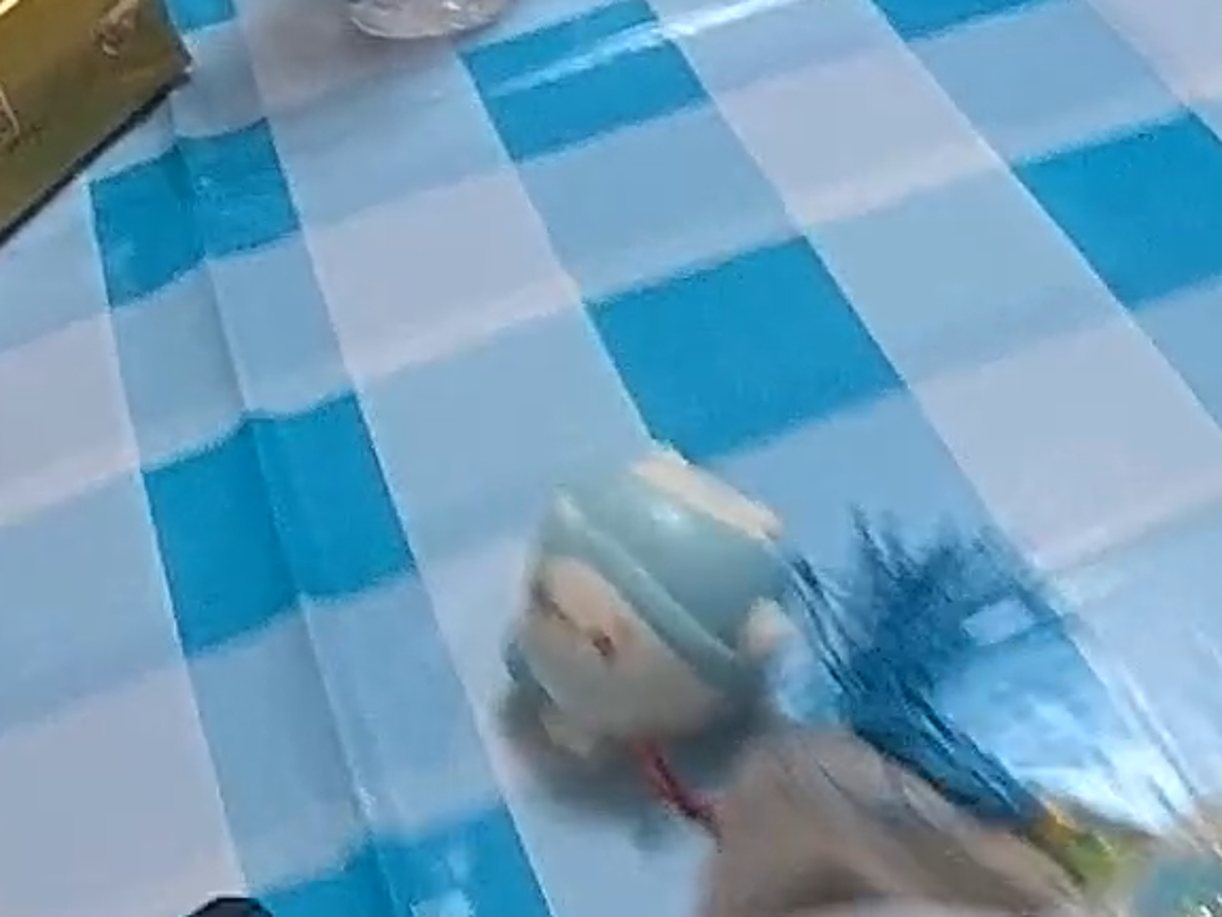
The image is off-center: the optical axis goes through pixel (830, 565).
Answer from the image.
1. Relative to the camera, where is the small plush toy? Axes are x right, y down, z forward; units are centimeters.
-2.6, 1.5, 26.6
